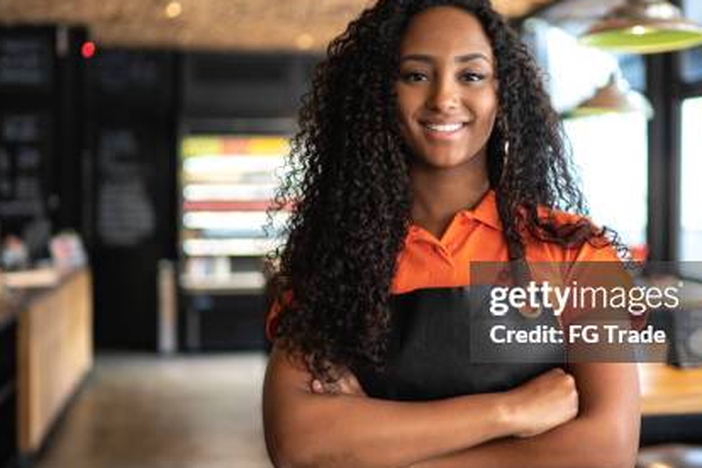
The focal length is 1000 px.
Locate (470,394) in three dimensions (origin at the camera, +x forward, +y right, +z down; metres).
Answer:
(1.31, 0.16, 0.21)

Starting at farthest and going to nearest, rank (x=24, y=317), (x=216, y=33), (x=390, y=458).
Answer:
(x=216, y=33)
(x=24, y=317)
(x=390, y=458)

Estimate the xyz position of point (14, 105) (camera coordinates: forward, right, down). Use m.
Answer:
(8.43, -2.83, -1.08)

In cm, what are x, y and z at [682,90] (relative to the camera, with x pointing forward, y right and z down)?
(577, 194, -84)

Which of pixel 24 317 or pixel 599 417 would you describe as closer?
pixel 599 417

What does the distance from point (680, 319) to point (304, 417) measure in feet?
7.29

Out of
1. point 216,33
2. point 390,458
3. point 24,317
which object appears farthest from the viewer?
point 216,33

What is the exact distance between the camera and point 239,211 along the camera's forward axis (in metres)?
9.52

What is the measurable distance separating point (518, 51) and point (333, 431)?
571 mm

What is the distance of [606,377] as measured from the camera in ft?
4.32

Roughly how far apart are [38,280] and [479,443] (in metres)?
5.50

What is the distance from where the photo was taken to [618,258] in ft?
4.36

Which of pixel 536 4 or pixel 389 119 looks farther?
pixel 536 4

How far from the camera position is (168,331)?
923 cm

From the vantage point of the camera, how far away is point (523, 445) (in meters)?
1.30

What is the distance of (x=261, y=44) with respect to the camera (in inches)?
362

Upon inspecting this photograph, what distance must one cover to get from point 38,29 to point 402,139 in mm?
7697

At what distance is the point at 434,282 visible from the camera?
134 cm

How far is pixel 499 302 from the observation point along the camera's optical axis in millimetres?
1287

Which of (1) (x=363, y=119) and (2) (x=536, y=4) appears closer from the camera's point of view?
(1) (x=363, y=119)

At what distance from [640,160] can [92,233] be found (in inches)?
210

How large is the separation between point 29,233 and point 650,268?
4386 millimetres

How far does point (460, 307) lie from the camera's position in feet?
4.22
